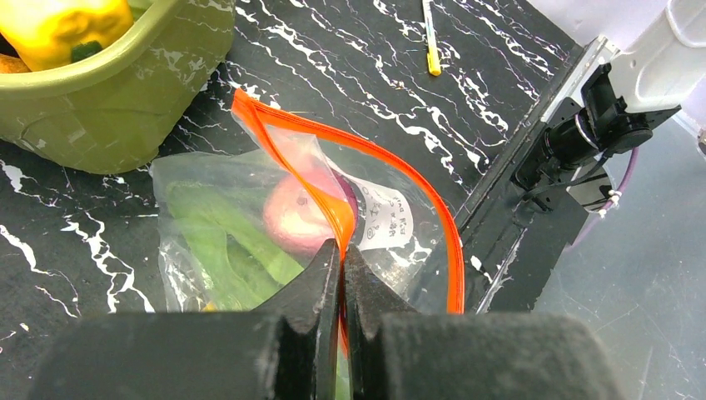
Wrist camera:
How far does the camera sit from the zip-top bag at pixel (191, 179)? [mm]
351 millimetres
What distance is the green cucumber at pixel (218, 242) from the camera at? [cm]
33.0 centimetres
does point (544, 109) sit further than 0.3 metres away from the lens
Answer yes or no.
yes
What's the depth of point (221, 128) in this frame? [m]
0.387 metres
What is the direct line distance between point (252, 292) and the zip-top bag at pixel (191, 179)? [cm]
12.8 centimetres
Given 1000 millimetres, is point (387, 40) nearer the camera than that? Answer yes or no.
yes
